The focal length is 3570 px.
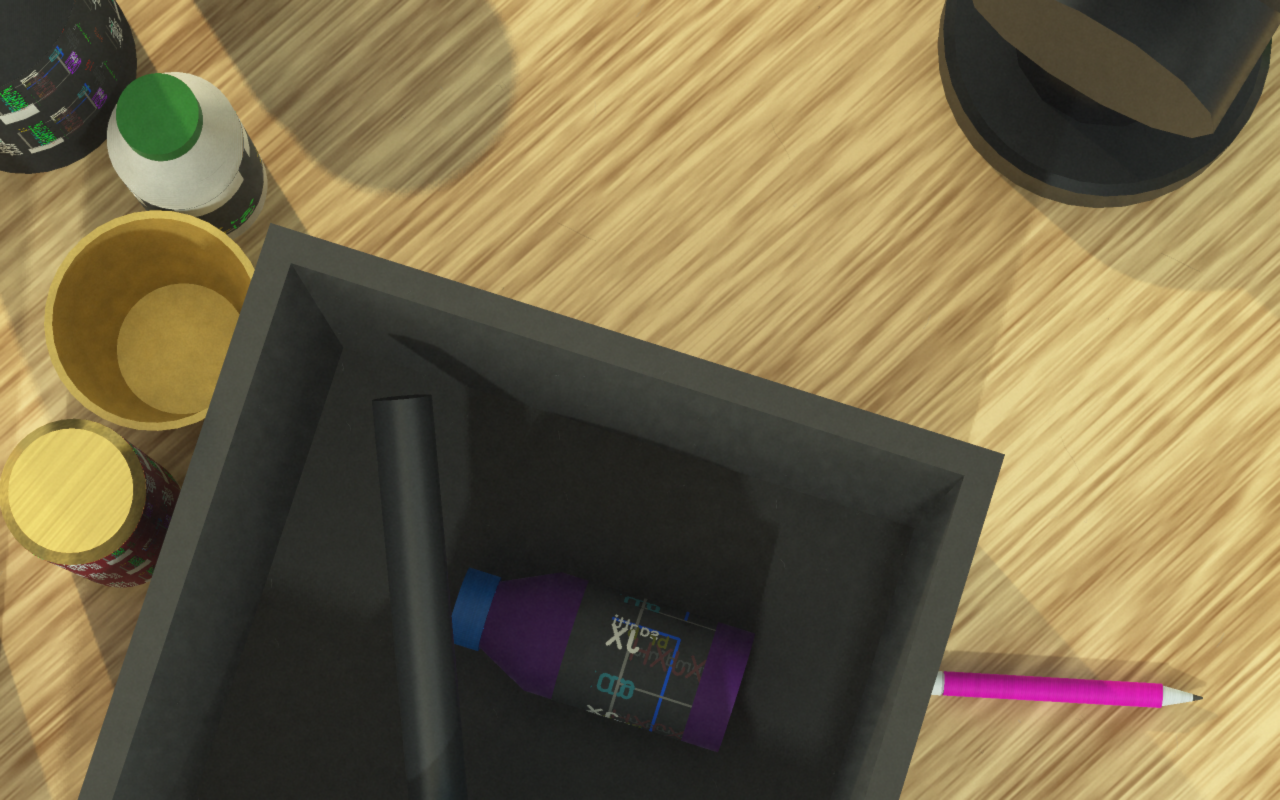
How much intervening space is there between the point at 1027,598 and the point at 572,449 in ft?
0.62

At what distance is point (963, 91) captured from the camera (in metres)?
1.40

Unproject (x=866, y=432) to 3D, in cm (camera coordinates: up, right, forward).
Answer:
(-1.1, 7.6, 120.0)

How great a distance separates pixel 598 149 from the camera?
4.705 ft

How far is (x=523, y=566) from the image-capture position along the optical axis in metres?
1.41

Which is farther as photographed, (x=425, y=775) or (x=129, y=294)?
(x=129, y=294)

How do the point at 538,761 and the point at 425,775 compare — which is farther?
the point at 538,761

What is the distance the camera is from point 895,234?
1.43 metres

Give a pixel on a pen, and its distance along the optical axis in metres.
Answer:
[1058, 689], 1.399 metres

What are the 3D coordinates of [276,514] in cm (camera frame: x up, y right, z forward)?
(-4.4, -14.0, 137.8)

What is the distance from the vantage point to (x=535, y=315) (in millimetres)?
1204

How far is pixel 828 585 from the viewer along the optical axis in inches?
55.54

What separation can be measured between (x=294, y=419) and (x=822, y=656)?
23.2 centimetres

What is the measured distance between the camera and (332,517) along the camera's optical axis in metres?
1.41

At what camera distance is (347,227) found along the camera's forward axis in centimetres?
143.0

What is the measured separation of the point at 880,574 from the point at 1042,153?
0.18 meters

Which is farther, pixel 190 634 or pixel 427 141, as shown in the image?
pixel 427 141

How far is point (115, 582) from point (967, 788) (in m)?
0.34
